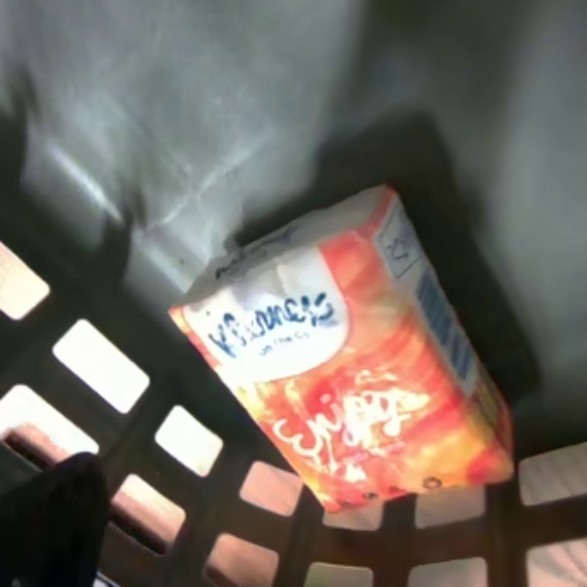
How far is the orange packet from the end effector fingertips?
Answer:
My estimate: 2.9cm.
